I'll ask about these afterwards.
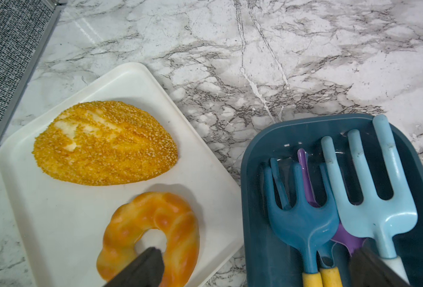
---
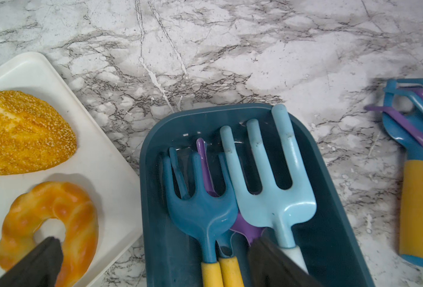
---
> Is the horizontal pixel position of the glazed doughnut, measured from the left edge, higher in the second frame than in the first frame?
No.
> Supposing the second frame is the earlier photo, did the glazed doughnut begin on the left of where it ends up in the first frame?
Yes.
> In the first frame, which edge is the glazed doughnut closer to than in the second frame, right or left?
Right.
